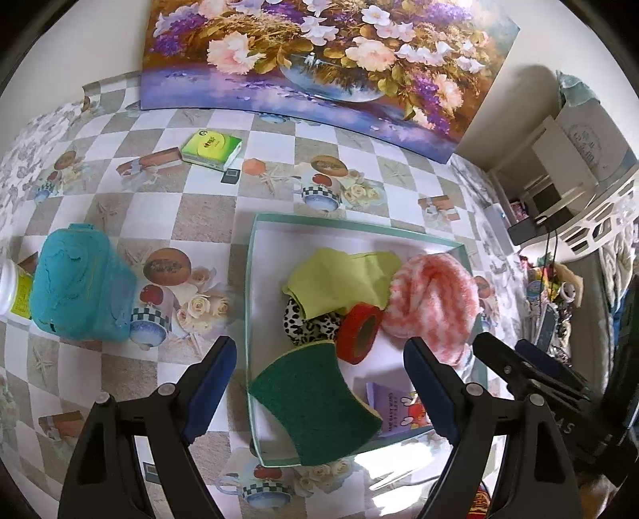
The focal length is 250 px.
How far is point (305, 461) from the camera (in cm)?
15.4
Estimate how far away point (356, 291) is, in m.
0.233
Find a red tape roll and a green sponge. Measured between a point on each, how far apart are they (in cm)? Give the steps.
Red tape roll: pixel (358, 333), depth ~ 20.4 cm
Green sponge: pixel (316, 403), depth ~ 16.3 cm
Gap across the image ~ 5.7 cm
Depth gap = 20.4 - 16.3 = 4.1 cm
Total distance = sqrt(gap across the image**2 + depth gap**2) = sqrt(5.7**2 + 4.1**2) = 7.0 cm
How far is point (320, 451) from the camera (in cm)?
15.5
